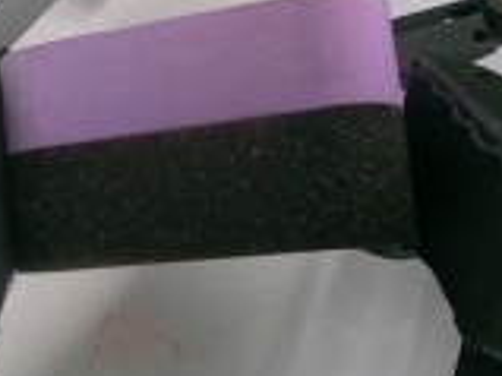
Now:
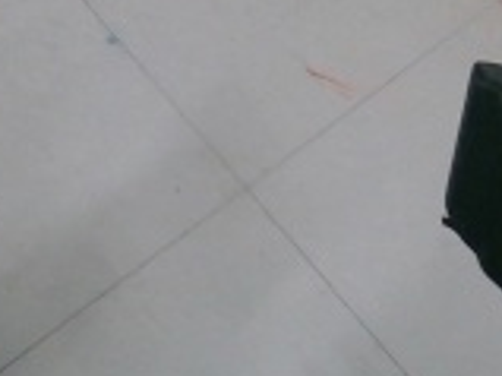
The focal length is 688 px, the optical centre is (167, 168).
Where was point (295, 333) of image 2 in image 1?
out of view
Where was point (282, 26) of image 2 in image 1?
out of view
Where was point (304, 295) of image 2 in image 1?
out of view
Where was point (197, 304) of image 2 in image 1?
out of view
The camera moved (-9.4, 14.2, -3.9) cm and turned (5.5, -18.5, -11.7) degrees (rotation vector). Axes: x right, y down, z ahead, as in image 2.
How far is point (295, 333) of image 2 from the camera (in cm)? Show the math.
Same point in image 1: out of view, so can't triangulate
Estimated depth ≈ 14.8 cm
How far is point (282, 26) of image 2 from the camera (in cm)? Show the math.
Same point in image 1: out of view, so can't triangulate
Estimated depth ≈ 18.7 cm
